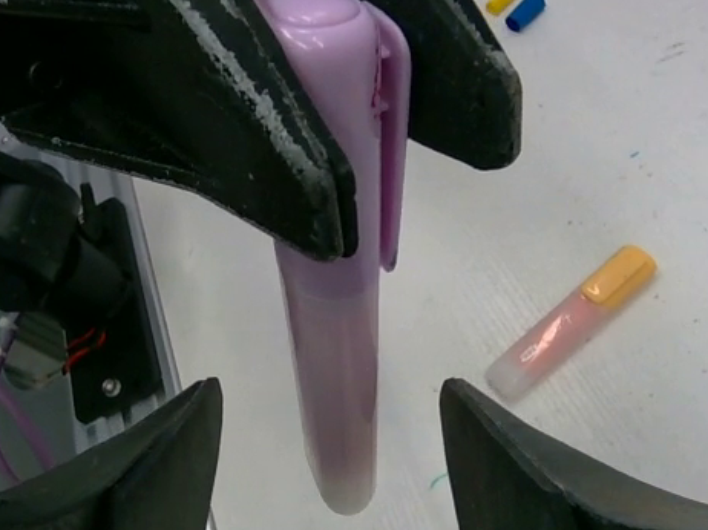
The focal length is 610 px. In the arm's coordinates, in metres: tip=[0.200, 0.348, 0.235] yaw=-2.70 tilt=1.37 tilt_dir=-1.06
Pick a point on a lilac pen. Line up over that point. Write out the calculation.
Lilac pen: pixel (345, 48)
Spot straight below the gripper: (329, 363)
Gap right in the image ≈ 0.034 m
Gap up in the image ≈ 0.002 m
Image right, in the arm's axes = (cos(yaw), sin(yaw)) = (cos(-2.70), sin(-2.70)) = (-0.904, -0.427)
Image up, in the arm's axes = (-sin(yaw), cos(yaw)) = (0.427, -0.904)
Move = gap right × image right + gap up × image up = 0.034 × (-0.904, -0.427) + 0.002 × (0.427, -0.904) = (-0.030, -0.016) m
Target = tip + move = (0.200, 0.348) + (-0.030, -0.016) = (0.170, 0.332) m
Length of the move = √((-0.030)² + (-0.016)²) = 0.034 m
Lined up to begin with (within 0.02 m)? 0.034 ≥ 0.02, so no
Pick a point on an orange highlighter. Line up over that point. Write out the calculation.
Orange highlighter: pixel (570, 327)
Spot straight below the gripper: (329, 363)
Gap right in the image ≈ 0.069 m
Gap up in the image ≈ 0.090 m
Image right, in the arm's axes = (cos(yaw), sin(yaw)) = (cos(-2.70), sin(-2.70)) = (-0.904, -0.427)
Image up, in the arm's axes = (-sin(yaw), cos(yaw)) = (0.427, -0.904)
Move = gap right × image right + gap up × image up = 0.069 × (-0.904, -0.427) + 0.090 × (0.427, -0.904) = (-0.024, -0.111) m
Target = tip + move = (0.200, 0.348) + (-0.024, -0.111) = (0.176, 0.237) m
Length of the move = √((-0.024)² + (-0.111)²) = 0.114 m
Lined up to begin with (within 0.02 m)? 0.114 ≥ 0.02, so no
